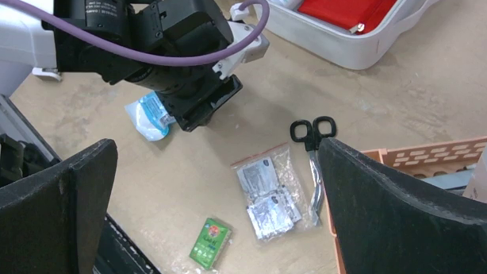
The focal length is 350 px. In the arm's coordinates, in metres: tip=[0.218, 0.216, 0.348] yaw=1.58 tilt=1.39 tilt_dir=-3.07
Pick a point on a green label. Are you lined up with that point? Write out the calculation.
Green label: at (213, 234)
Where the gripper would land if lowered straight down: (312, 237)
Gap right in the image ~ -0.126 m
Gap up in the image ~ 0.008 m
Image right, in the arm's axes = (cos(yaw), sin(yaw)) = (cos(1.58), sin(1.58)) = (-0.009, 1.000)
Image up, in the arm's axes = (-sin(yaw), cos(yaw)) = (-1.000, -0.009)
Move = gap right * image right + gap up * image up = -0.126 * (-0.009, 1.000) + 0.008 * (-1.000, -0.009) = (-0.007, -0.126) m
New position = tip + move = (0.218, 0.216) + (-0.007, -0.126) = (0.211, 0.090) m
Distance to move = sqrt((-0.007)**2 + (-0.126)**2) = 0.126 m
Lined up (within 0.02 m)? 0.126 >= 0.02, so no
